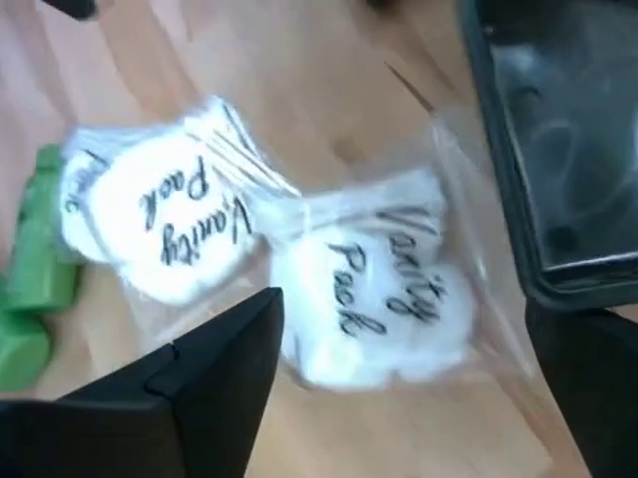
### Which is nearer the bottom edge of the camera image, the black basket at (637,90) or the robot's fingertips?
The robot's fingertips.

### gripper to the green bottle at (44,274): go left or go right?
left

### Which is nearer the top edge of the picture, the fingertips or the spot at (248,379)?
The fingertips.

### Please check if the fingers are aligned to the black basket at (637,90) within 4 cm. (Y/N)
N.

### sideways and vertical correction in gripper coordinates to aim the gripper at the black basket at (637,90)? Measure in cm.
right by 8.1, up by 5.1

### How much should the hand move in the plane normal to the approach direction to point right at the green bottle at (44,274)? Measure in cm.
left by 19.0, down by 4.5

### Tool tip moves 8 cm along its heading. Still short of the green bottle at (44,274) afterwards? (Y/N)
Y.

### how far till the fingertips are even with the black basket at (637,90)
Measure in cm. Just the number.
6.2

